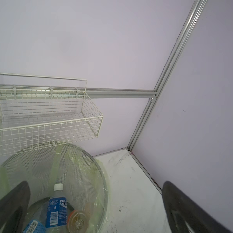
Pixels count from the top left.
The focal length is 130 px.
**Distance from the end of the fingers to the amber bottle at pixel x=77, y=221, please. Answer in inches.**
Around 16.7in

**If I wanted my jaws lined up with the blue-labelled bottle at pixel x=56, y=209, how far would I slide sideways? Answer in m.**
Left 0.124m

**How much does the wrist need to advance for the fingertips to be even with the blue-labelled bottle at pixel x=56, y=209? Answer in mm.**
Around 181mm

